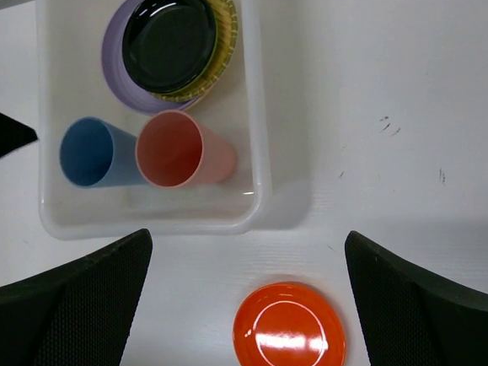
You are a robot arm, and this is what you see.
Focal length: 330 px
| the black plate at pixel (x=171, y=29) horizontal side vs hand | left |
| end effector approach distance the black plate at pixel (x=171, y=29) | 38.4 cm |
